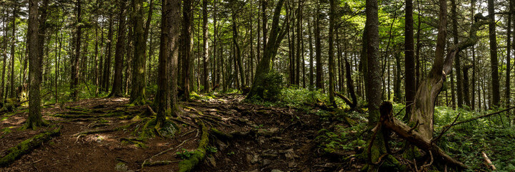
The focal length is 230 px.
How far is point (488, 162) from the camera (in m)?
4.06
